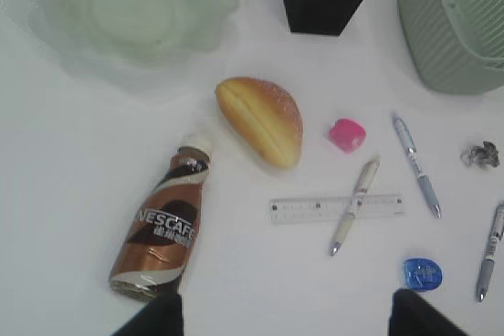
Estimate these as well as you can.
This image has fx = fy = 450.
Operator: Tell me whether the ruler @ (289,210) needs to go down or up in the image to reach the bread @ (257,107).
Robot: Up.
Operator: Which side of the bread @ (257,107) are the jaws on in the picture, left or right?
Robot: Right.
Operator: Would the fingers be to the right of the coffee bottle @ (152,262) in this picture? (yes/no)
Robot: Yes.
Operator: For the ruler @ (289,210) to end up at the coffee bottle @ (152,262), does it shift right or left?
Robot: Left.
